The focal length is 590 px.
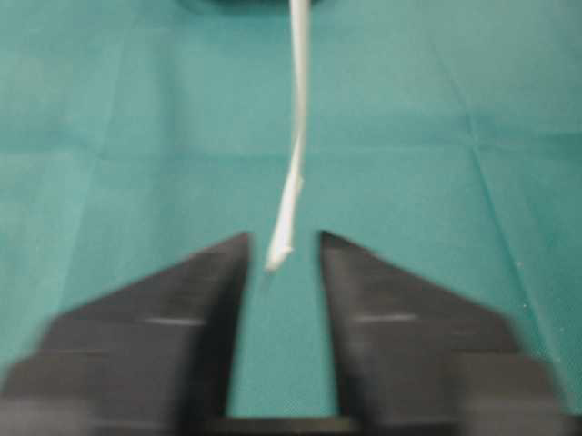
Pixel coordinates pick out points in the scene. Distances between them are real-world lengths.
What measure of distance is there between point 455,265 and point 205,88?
0.706 feet

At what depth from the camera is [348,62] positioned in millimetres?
433

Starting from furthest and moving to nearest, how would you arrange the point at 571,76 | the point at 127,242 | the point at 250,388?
the point at 571,76, the point at 127,242, the point at 250,388

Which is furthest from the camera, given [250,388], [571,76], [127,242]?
[571,76]

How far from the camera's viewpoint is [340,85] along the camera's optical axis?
416 millimetres

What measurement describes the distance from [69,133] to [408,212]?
0.740 ft

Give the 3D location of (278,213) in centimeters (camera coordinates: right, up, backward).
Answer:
(-0.5, 0.7, -34.0)

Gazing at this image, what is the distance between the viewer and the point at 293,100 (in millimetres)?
406

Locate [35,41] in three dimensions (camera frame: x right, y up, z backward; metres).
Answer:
(-0.197, 0.145, -0.463)

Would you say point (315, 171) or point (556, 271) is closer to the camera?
point (556, 271)

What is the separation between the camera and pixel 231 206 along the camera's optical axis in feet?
1.129

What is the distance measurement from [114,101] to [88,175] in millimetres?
73

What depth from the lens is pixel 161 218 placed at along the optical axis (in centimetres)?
34.0

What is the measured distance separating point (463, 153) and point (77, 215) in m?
0.236

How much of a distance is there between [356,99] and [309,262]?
14.3cm

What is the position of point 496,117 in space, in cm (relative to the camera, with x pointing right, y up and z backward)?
(13.9, 7.2, -39.0)

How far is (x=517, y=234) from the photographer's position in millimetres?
326

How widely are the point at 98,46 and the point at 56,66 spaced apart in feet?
0.118

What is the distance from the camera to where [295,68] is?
0.428m

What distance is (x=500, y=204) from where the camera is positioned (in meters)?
0.341

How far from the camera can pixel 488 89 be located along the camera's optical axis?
16.14 inches

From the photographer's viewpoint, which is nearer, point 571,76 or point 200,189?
point 200,189

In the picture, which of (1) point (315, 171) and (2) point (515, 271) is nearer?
(2) point (515, 271)
